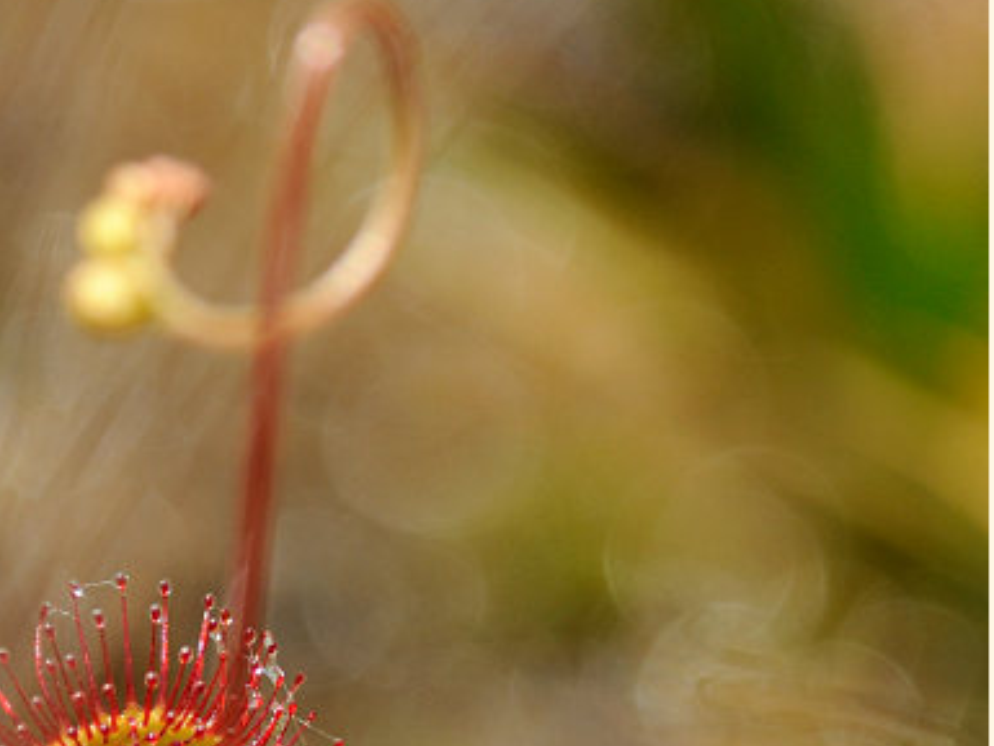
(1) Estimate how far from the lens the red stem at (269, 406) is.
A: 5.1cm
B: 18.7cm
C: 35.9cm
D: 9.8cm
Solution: D
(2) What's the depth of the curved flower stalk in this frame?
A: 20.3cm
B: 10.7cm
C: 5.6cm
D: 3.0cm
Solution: B
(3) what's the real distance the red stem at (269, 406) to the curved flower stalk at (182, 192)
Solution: 1.3cm
